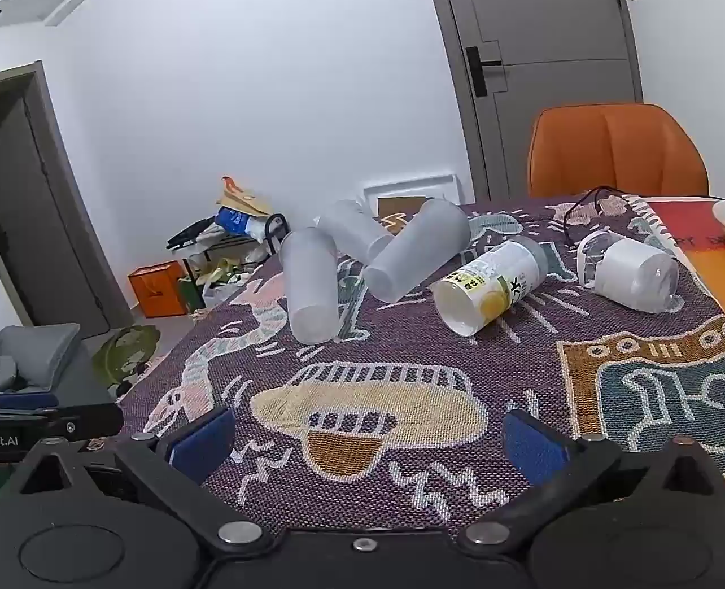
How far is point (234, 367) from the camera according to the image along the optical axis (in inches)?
17.65

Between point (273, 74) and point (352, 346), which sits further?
point (273, 74)

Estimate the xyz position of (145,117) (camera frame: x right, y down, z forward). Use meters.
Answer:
(-1.269, -1.053, 2.084)

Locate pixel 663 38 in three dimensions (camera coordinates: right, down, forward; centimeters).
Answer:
(111.2, -97.0, 104.5)

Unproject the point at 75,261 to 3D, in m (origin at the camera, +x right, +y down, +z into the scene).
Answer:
(-2.015, -0.252, 2.468)

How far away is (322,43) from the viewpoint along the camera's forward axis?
172.9 cm

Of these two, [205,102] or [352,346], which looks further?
[205,102]

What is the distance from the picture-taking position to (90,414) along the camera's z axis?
176mm

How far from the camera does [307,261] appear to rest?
20.46 inches

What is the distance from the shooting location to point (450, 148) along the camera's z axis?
1.837 metres

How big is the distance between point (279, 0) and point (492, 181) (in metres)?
1.355

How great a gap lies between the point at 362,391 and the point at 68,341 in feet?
4.945

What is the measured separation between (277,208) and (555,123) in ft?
5.304

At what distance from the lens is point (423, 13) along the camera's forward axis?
155.5cm

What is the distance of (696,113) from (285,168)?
1.871 meters

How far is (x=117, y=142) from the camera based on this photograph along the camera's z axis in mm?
2197

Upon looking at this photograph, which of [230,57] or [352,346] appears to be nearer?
[352,346]

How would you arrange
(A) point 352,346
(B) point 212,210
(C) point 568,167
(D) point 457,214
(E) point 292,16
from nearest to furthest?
1. (A) point 352,346
2. (D) point 457,214
3. (C) point 568,167
4. (E) point 292,16
5. (B) point 212,210

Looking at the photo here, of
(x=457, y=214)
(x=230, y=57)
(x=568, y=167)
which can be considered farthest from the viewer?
(x=230, y=57)

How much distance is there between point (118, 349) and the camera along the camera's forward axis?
233.9 centimetres

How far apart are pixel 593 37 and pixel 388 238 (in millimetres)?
1655

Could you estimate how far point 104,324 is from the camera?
2.685m

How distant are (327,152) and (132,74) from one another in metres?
1.315
